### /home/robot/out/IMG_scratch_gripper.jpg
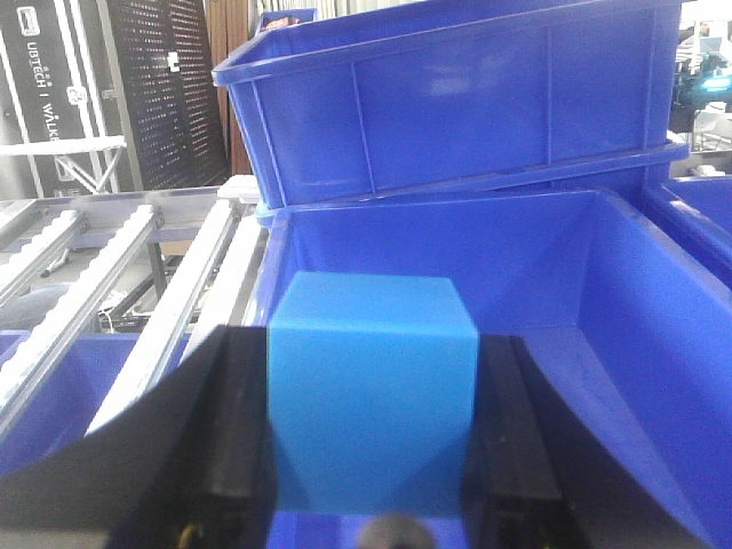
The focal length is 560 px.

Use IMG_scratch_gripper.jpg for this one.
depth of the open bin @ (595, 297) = 59.3 centimeters
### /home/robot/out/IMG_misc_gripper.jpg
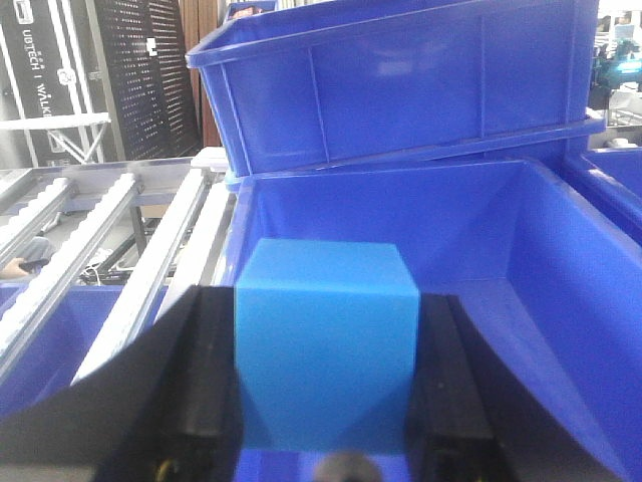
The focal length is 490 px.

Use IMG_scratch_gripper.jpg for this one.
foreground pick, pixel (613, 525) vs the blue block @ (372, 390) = pixel (613, 525)
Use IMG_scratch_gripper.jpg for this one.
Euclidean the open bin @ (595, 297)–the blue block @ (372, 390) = 55.5 centimeters
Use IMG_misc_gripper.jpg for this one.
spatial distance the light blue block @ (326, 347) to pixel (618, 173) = 63.3 centimeters
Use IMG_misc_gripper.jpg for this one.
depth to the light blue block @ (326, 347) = 9.9 centimeters
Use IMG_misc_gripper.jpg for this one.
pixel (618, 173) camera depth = 60.5 centimeters
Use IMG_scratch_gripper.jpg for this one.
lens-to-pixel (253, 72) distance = 54.1 centimeters
